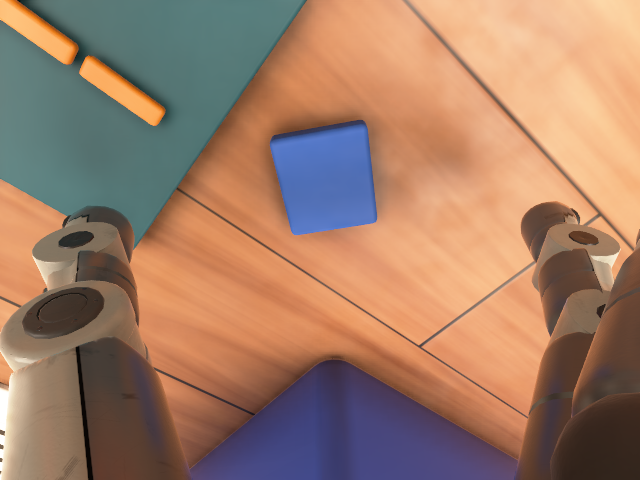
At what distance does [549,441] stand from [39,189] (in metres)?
0.231

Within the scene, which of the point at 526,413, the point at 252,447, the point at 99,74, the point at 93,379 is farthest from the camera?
the point at 526,413

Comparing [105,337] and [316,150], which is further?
[316,150]

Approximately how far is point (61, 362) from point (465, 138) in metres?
0.189

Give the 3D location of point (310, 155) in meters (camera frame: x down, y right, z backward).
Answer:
(-0.041, -0.005, -0.187)

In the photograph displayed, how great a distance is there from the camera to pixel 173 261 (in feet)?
0.767

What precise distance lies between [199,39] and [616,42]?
184 mm

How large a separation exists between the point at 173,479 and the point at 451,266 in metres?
0.203

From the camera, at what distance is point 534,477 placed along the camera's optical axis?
0.069 m

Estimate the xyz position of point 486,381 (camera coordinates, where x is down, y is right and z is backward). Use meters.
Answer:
(0.109, 0.129, -0.296)

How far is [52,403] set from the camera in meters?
0.074

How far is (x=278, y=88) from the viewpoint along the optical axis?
182 mm

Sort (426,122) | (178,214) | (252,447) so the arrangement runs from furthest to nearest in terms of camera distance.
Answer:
(252,447) → (178,214) → (426,122)

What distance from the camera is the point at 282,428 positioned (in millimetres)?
263

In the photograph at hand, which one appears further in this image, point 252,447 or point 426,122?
point 252,447

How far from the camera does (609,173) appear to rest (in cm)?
20.7

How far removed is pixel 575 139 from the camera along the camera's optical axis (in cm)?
19.7

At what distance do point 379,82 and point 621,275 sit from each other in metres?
0.137

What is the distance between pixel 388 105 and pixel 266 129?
0.201 ft

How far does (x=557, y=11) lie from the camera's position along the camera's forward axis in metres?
0.167

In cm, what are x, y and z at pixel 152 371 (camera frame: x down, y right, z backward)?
(3.1, -4.0, -9.1)

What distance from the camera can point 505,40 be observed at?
172 millimetres

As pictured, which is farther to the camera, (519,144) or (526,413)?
(526,413)
